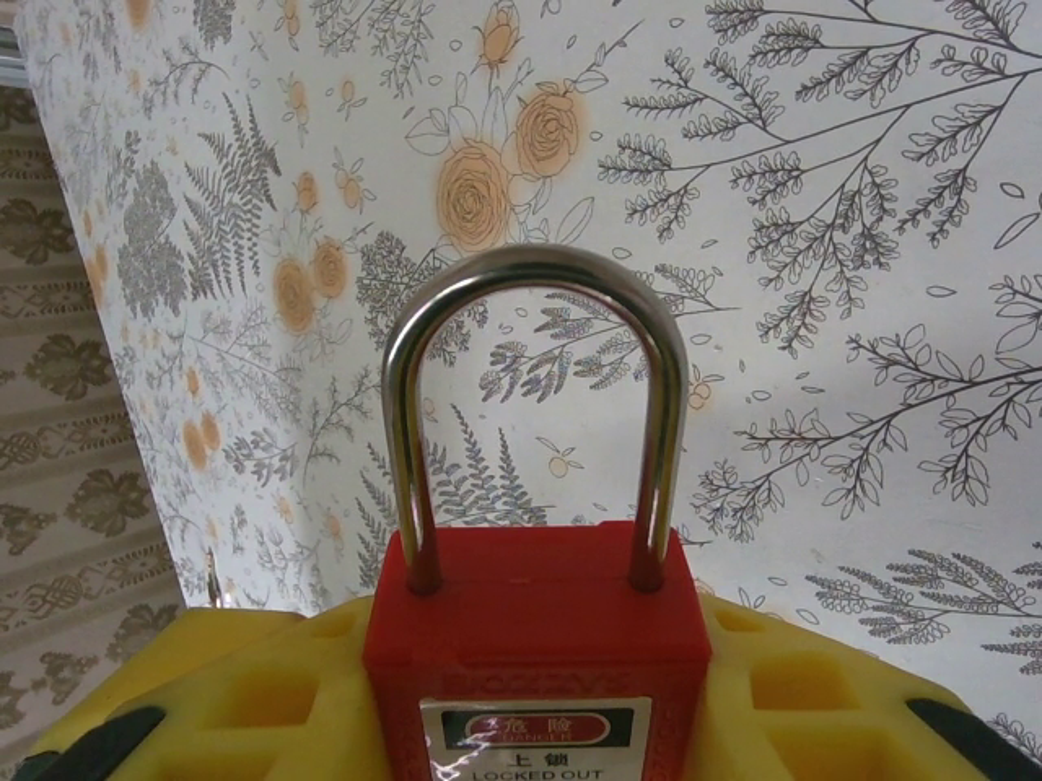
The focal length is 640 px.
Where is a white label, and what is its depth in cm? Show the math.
Position in the image: (529, 739)
Edges: (427, 739), (647, 739)
Span in the image = 647 - 427 = 220 px
Physical span ≈ 2.6 cm
Depth = focal length · physical span / span in the image = 640 · 2.6 / 220 = 7.6 cm
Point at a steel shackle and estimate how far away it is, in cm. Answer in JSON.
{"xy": [468, 280], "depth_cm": 6.3}
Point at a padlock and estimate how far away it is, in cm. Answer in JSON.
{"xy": [544, 666], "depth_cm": 6.9}
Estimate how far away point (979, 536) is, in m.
0.148
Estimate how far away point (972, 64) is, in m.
0.132
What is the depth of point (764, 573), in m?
0.187
